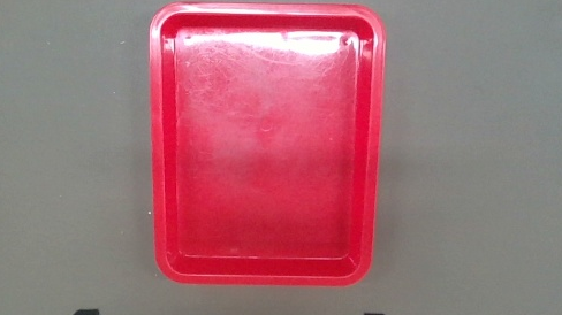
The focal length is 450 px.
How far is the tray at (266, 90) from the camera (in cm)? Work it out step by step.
Actual size ≈ 32.9 cm
Opposite edges: (263, 283), (268, 4)
Apparent size = √((268 − 263)² + (283 − 4)²) = 279 px
Distance from the camera = focal length × actual size ÷ apparent size = 450 × 32.9 ÷ 279 = 53.1 cm
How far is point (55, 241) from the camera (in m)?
0.57
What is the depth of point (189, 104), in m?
0.54
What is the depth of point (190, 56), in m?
0.53
